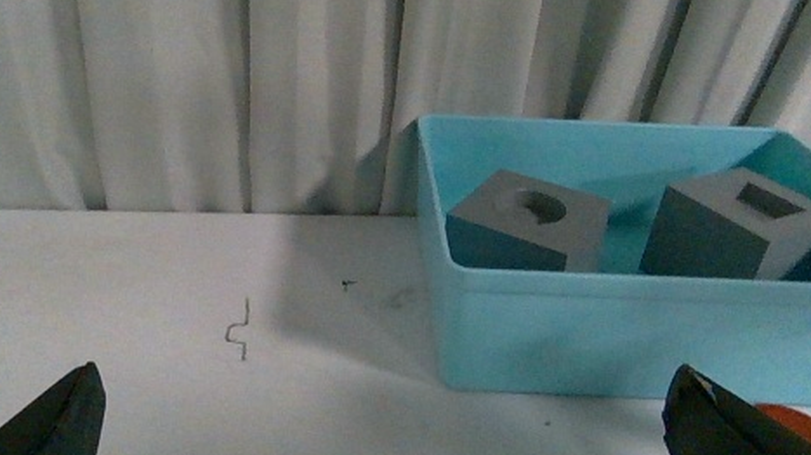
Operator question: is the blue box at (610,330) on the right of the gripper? Yes.
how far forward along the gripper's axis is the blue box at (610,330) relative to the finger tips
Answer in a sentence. The blue box at (610,330) lies ahead of the gripper tips, along the gripper axis, by 26 centimeters.
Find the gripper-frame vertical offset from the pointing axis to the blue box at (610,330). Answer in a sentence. The up/down offset of the blue box at (610,330) from the tool axis, in the gripper's frame, is 20 centimeters down.
